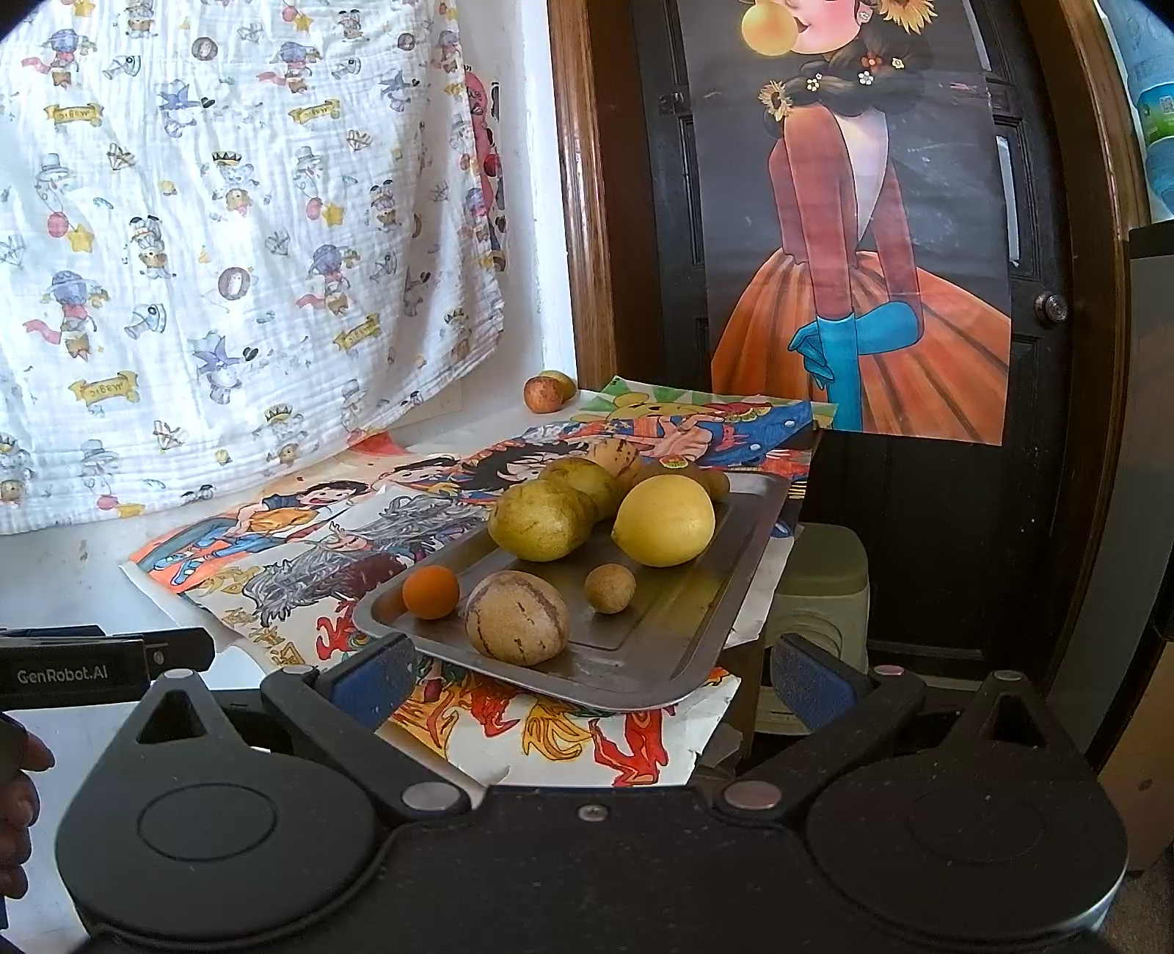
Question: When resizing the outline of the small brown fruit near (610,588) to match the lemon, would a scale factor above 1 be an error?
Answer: no

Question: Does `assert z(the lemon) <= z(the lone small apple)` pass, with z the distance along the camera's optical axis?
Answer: yes

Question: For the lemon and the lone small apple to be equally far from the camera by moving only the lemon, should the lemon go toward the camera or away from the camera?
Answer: away from the camera

